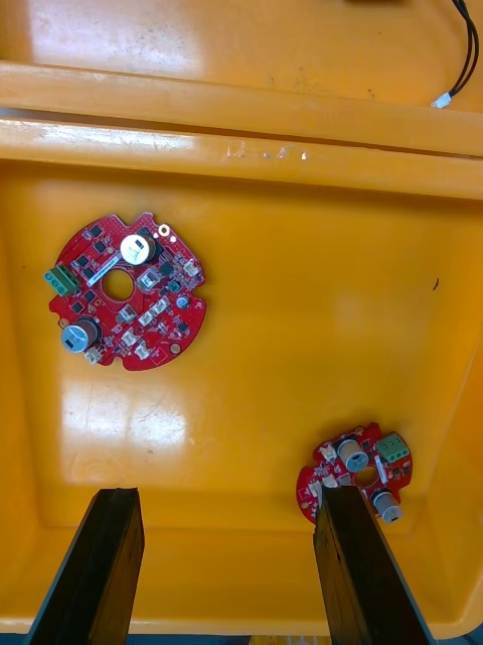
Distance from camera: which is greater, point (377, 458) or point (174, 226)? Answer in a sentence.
I think point (377, 458).
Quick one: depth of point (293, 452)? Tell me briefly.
Looks like 11.4 in.
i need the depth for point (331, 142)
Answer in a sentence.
It's 6.1 in away.
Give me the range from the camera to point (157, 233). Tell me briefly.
Somewhere near 8.8 in.
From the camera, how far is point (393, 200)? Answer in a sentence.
I'd estimate 8.9 in.
